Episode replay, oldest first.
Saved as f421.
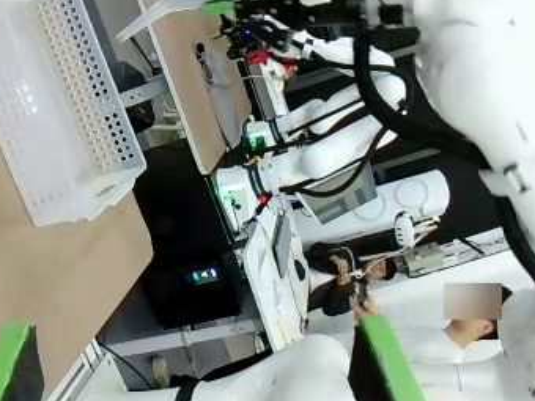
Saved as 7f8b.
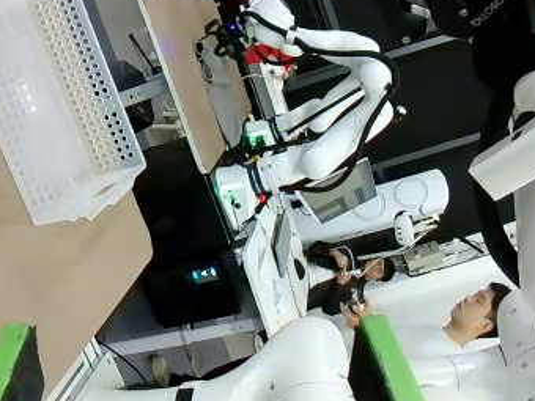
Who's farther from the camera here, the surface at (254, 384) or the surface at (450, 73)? the surface at (450, 73)
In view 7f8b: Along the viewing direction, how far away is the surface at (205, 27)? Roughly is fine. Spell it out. seven feet
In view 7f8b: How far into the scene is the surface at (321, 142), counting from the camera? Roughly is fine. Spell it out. six feet
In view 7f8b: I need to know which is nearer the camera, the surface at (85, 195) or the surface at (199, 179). the surface at (85, 195)
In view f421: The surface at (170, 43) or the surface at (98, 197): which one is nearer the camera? the surface at (98, 197)
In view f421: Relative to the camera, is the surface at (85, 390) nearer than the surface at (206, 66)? yes
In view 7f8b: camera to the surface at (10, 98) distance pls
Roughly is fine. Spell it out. two feet
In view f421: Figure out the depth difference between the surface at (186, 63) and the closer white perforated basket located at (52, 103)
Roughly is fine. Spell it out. four feet
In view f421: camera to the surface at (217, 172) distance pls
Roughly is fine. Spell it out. six feet
